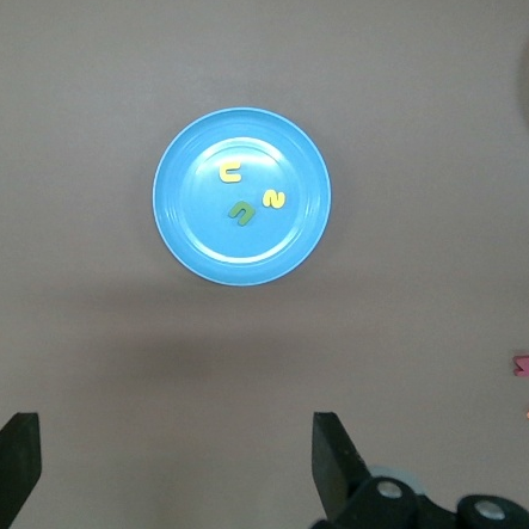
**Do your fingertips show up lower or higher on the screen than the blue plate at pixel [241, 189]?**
In the frame, the fingertips appear lower than the blue plate at pixel [241, 189].

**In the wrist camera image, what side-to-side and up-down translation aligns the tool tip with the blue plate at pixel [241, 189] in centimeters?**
Correction is 5.0 centimeters right and 9.6 centimeters up.

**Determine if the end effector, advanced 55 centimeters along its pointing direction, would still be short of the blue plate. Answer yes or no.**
no

